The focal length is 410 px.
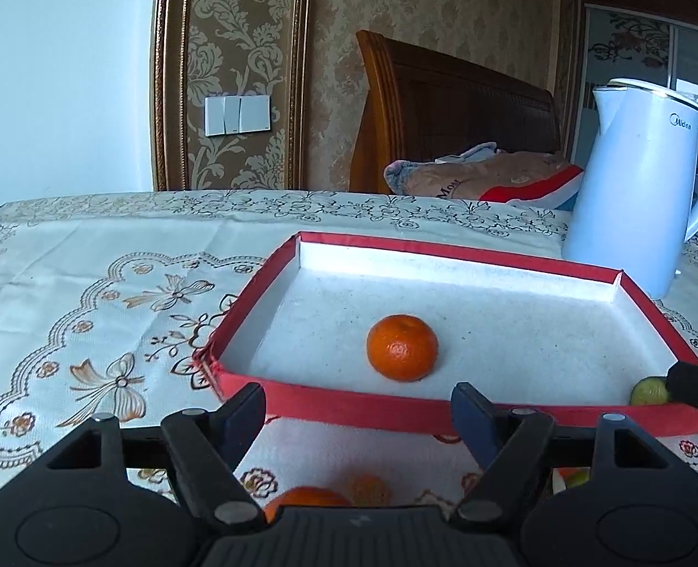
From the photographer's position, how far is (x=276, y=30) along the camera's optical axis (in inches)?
34.84

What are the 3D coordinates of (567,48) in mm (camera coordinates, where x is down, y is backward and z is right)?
(-1715, -2351, 1567)

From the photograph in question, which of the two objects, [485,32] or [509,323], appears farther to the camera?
[485,32]

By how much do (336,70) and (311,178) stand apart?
13.44 inches

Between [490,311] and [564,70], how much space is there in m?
2.95

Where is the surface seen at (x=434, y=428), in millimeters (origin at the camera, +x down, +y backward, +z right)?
(76, -206, 45)

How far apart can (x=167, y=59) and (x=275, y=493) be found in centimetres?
86.0

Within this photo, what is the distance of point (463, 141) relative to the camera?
1511mm

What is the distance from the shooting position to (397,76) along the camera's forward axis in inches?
46.54

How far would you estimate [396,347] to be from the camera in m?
0.23

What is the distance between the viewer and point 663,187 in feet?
1.12

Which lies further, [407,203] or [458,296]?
[407,203]

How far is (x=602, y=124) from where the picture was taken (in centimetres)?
37.5

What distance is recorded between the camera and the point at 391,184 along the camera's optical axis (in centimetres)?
118.1

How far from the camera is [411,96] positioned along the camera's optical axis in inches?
48.79

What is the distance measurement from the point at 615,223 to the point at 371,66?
3.179ft

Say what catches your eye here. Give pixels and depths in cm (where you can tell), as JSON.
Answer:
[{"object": "orange mandarin", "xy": [402, 347], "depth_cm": 23.5}, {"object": "pale blue electric kettle", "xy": [641, 188], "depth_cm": 35.3}, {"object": "red-rimmed white tray", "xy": [347, 404], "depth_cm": 20.0}, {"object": "small green fruit", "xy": [577, 478]}, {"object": "wooden chair", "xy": [447, 111], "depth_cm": 140.4}]
